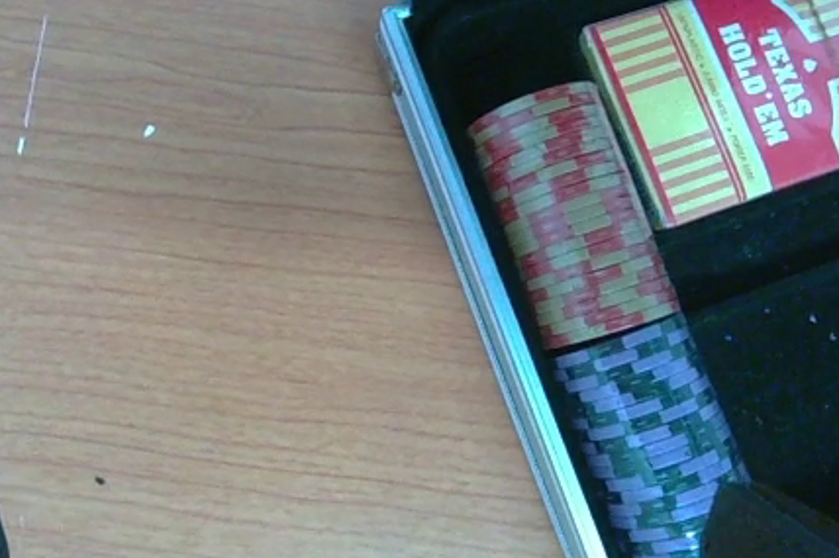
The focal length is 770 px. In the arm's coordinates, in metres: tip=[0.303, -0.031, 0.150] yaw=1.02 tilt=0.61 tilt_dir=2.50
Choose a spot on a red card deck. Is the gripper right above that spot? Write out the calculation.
Red card deck: at (759, 85)
Going straight down, the gripper lands at: (322, 449)
Error right in the image ≈ 0.130 m
Error up in the image ≈ 0.108 m
Image right, in the arm's axes = (cos(yaw), sin(yaw)) = (cos(1.02), sin(1.02)) = (0.523, 0.852)
Image up, in the arm's axes = (-sin(yaw), cos(yaw)) = (-0.852, 0.523)
Move = error right × image right + error up × image up = 0.130 × (0.523, 0.852) + 0.108 × (-0.852, 0.523) = (-0.024, 0.167) m
Goal = tip + move = (0.303, -0.031) + (-0.024, 0.167) = (0.279, 0.136) m
Distance to move = √((-0.024)² + 0.167²) = 0.169 m
Lined up (within 0.02 m)? 0.169 ≥ 0.02, so no
